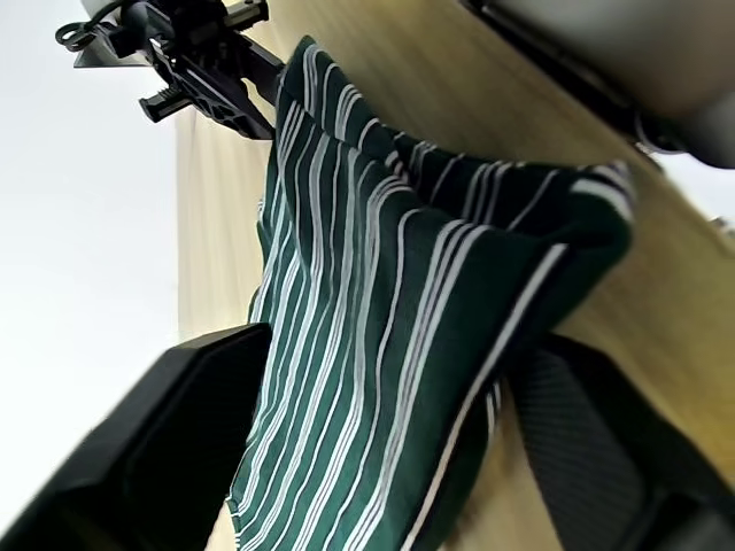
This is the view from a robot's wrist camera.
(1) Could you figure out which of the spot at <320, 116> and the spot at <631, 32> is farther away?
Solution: the spot at <320, 116>
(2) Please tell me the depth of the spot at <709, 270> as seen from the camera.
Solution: 2.6 inches
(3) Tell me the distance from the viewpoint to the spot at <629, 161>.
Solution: 3.1 inches
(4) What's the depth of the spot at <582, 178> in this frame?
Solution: 3.0 inches
